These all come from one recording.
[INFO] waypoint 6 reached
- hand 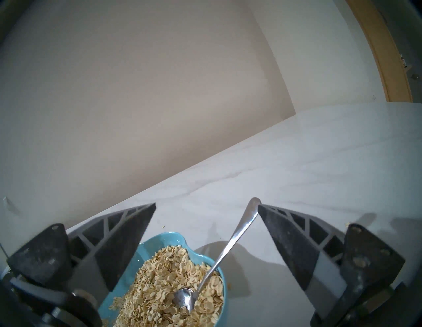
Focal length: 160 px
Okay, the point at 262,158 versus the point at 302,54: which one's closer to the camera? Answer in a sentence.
That's the point at 262,158.
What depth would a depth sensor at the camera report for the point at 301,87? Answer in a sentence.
The point at 301,87 sits about 85 cm away.
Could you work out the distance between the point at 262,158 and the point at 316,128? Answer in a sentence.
I'd say 23 cm.
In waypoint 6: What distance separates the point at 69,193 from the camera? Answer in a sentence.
I'd estimate 88 cm.
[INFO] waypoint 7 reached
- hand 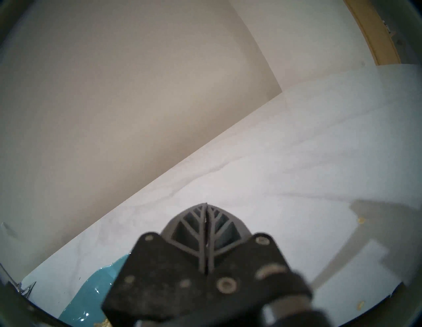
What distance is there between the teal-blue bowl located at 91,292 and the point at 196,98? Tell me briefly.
Approximately 87 cm.
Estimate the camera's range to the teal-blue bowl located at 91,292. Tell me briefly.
Somewhere near 17 cm.
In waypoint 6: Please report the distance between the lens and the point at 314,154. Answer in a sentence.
It's 36 cm away.
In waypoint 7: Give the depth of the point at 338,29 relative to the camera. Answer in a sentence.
I'd say 43 cm.
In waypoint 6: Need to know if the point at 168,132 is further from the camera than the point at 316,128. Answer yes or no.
yes
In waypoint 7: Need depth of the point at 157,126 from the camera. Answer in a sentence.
It's roughly 85 cm from the lens.
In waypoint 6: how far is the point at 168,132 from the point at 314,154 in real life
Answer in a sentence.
That's roughly 75 cm.
